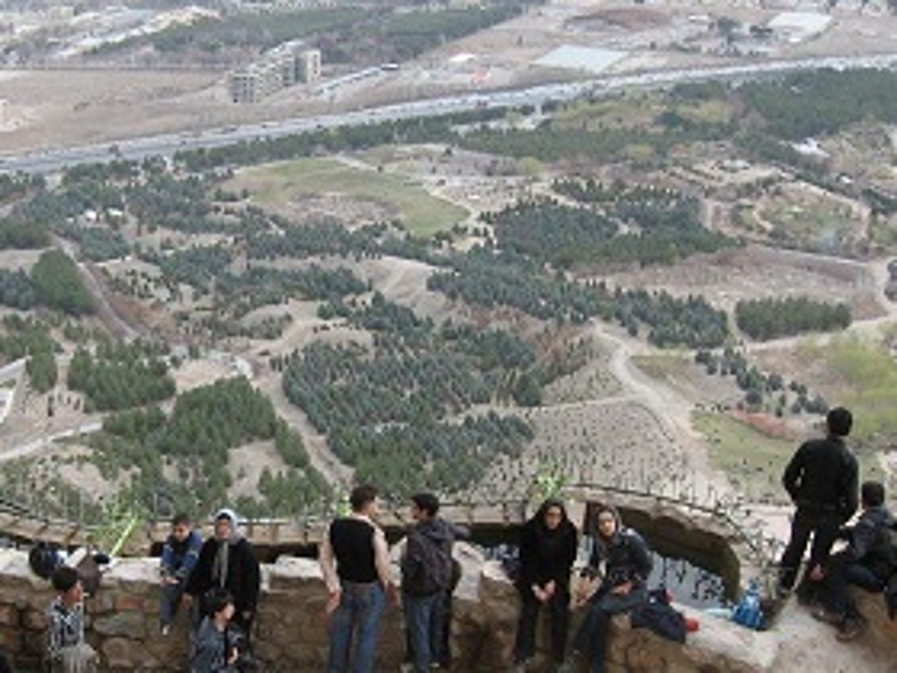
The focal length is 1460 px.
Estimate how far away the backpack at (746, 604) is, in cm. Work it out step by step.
Edge pixels: (752, 582), (752, 630)
True size ≈ 30.5 cm
Size in the image = 630 - 582 = 48 px
Distance from the camera = focal length × true size / size in the image = 1460 × 30.5 / 48 = 927.7 cm
